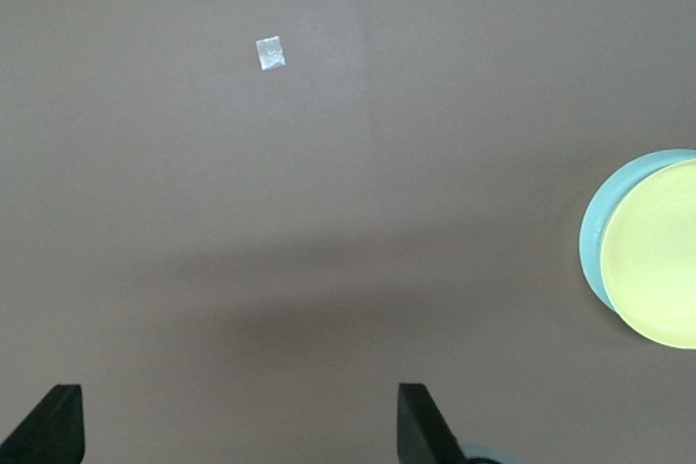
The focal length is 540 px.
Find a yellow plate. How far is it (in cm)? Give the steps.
Location: (656, 240)
Edge pixels: (655, 174), (655, 340)
Apparent size = 340 - 174 = 166 px
Physical size: about 16.6 cm
Depth = focal length * physical size / apparent size = 540 * 16.6 / 166 = 54.0 cm
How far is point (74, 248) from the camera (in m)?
0.573
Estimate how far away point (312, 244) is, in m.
0.556
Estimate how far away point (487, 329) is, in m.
0.556
